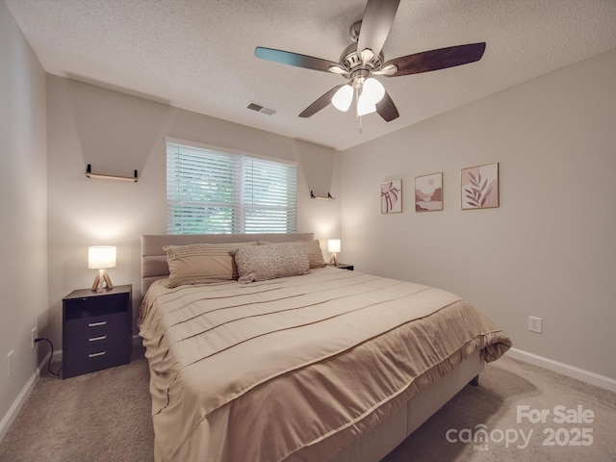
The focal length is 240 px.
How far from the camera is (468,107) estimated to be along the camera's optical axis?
8.85 ft

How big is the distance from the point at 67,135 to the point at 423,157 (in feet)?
12.6

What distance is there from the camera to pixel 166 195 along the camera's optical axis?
2.78 meters

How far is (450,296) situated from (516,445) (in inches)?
33.5

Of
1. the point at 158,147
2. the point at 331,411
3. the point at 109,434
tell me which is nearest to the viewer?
the point at 331,411

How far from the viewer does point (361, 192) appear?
157 inches

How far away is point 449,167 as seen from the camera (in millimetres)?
2875

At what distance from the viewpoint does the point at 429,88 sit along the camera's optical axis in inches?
94.7

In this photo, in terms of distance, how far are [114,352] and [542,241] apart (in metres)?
3.94

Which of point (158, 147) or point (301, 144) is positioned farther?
point (301, 144)

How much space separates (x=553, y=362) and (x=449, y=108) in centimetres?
270

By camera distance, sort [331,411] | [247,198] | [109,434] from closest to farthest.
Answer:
[331,411] → [109,434] → [247,198]

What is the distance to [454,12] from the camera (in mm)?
1571

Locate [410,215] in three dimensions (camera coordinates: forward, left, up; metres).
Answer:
(3.28, -1.37, 0.21)

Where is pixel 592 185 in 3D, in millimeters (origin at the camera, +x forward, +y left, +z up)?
(1968, -2287, 368)

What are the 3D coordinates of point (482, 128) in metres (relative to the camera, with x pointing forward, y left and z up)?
(2.59, -1.85, 1.08)

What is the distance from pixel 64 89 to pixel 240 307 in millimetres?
2700

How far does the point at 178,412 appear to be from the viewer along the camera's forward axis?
84 cm

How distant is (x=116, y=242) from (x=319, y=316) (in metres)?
2.35

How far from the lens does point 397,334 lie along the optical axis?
50.4 inches

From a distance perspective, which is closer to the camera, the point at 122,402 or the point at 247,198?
the point at 122,402

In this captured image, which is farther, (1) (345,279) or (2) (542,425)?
(1) (345,279)

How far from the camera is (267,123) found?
3.26 m
